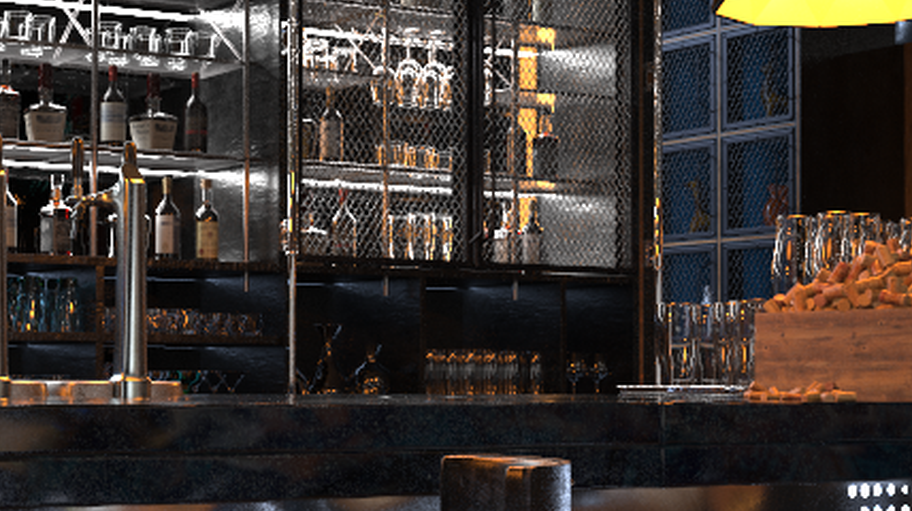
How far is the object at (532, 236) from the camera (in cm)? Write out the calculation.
Edge pixels: (531, 198), (531, 266)
Real size ≈ 25.8 cm
Apparent size = 266 − 198 = 68 px
Focal length ≈ 1890 px
Depth = focal length × real size ÷ apparent size = 1890 × 25.8 ÷ 68 = 717.1 cm
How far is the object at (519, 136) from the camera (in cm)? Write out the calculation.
Edge pixels: (521, 107), (519, 175)
Real size ≈ 25.5 cm
Apparent size = √((521 − 519)² + (175 − 107)²) = 68 px
Depth = focal length × real size ÷ apparent size = 1890 × 25.5 ÷ 68 = 708.8 cm
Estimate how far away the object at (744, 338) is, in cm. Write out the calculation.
Edge pixels: (743, 299), (735, 386)
Real size ≈ 19.3 cm
Apparent size = √((743 − 735)² + (386 − 299)²) = 87 px
Depth = focal length × real size ÷ apparent size = 1890 × 19.3 ÷ 87 = 419.3 cm
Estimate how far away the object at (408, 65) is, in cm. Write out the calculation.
Edge pixels: (412, 34), (408, 107)
Real size ≈ 26.1 cm
Apparent size = √((412 − 408)² + (107 − 34)²) = 73 px
Depth = focal length × real size ÷ apparent size = 1890 × 26.1 ÷ 73 = 675.7 cm
